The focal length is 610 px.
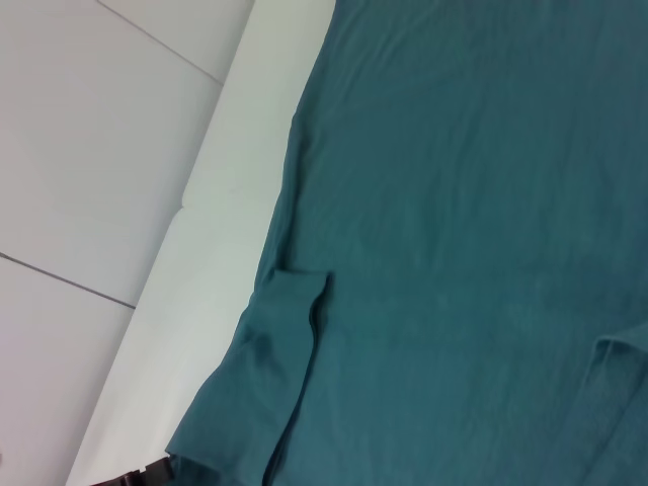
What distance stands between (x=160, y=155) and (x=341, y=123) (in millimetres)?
394

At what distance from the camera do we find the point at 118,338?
0.868 m

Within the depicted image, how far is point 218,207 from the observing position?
794 mm

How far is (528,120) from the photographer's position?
1.399 ft

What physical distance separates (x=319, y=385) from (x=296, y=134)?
1.012 ft

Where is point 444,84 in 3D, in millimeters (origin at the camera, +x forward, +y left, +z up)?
(520, -97, 136)

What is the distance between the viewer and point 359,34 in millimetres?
683

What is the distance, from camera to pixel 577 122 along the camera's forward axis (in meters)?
0.392

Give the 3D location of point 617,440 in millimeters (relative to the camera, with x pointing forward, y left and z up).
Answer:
(291, -135, -92)

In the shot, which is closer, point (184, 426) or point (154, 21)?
point (184, 426)

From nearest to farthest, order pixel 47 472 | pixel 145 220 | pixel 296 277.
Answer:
pixel 296 277
pixel 47 472
pixel 145 220

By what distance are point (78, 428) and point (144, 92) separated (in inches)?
19.01

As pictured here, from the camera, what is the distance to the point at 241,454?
0.506m

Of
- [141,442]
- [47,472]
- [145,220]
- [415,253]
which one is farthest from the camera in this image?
[145,220]

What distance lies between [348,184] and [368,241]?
0.270 ft

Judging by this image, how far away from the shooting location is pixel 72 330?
823 millimetres

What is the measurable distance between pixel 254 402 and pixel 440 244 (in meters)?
0.213

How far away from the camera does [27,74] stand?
2.703 feet

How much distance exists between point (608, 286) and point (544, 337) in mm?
44

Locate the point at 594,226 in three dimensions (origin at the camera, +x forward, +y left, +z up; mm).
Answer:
(349, -149, 11)

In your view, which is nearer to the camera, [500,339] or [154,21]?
[500,339]

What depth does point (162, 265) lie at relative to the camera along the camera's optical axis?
2.837 ft

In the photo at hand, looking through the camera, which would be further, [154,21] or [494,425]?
[154,21]
